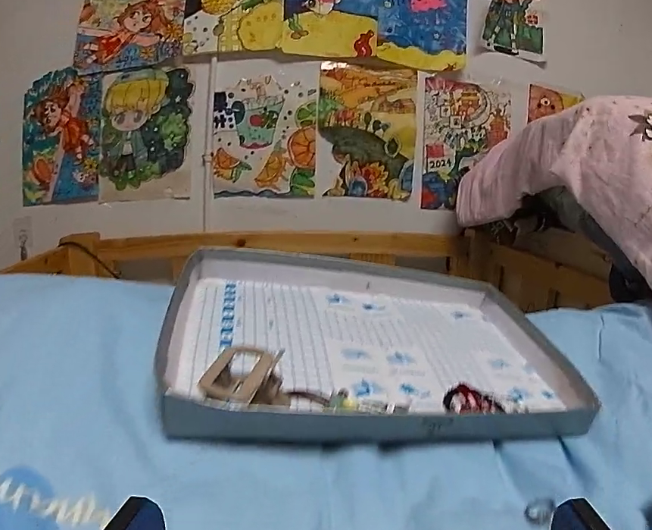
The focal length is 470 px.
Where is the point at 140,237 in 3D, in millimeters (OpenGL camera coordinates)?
(-482, 88, -1159)

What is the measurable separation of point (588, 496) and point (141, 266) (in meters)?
1.12

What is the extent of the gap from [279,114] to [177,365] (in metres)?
0.94

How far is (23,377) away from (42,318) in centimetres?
7.9

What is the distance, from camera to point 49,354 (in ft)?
1.00

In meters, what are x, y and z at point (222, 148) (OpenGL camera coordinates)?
(-0.263, 0.303, -1.154)

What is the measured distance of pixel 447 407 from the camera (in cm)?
34.6

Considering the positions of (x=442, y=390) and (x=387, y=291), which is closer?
(x=442, y=390)

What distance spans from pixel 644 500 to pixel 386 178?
1052mm

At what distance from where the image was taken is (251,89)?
1.13 metres

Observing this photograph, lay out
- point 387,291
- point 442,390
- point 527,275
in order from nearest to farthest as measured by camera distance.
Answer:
1. point 442,390
2. point 387,291
3. point 527,275

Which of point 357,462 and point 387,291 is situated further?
point 387,291

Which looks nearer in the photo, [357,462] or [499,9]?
[357,462]

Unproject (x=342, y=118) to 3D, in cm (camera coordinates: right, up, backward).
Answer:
(3.8, 38.2, -117.4)

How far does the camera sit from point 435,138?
3.963ft

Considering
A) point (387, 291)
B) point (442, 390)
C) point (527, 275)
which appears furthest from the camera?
point (527, 275)

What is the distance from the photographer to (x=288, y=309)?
0.45 metres

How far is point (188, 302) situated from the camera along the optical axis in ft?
1.38

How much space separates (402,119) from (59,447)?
113.1 cm

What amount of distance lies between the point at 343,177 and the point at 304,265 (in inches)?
28.79

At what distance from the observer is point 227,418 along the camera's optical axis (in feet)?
0.90

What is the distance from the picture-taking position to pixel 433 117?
1196 mm

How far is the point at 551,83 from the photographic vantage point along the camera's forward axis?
121.0 centimetres
